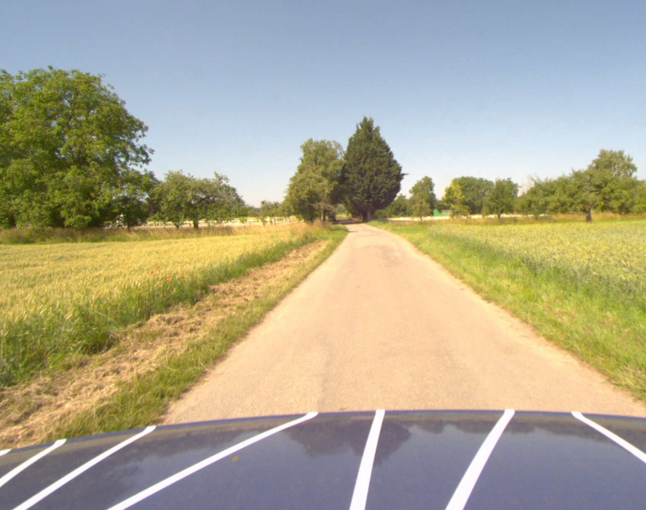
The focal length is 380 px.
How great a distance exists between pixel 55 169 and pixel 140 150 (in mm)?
7880

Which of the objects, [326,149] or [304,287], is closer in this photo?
[304,287]

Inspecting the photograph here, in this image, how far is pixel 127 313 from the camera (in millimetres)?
6406

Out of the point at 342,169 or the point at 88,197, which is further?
the point at 342,169

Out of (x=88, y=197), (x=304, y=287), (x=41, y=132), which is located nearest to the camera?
(x=304, y=287)

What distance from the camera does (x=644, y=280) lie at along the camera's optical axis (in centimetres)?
538

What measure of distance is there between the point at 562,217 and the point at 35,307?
49.0 metres

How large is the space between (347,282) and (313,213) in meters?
26.7

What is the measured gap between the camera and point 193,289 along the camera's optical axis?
8.23 meters

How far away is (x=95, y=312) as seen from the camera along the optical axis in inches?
229

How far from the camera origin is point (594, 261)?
680 centimetres

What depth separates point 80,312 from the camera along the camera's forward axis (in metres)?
5.77

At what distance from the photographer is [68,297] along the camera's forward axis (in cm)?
729

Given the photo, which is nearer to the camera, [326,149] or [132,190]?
[132,190]

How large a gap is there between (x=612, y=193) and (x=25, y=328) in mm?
35682

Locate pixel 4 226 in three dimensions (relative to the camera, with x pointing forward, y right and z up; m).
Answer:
(31.56, -22.53, 2.27)

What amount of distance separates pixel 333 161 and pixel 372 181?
7.32 meters

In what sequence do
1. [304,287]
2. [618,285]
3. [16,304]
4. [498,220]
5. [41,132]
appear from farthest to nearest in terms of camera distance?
[498,220], [41,132], [304,287], [16,304], [618,285]

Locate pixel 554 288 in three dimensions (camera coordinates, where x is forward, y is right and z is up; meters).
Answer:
(6.68, 4.37, -0.65)

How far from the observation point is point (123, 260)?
13593 millimetres

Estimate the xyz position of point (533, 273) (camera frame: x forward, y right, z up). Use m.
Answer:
(8.41, 4.97, -0.45)

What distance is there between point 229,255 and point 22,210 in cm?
2673

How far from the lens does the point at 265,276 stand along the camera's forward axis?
11.0 meters
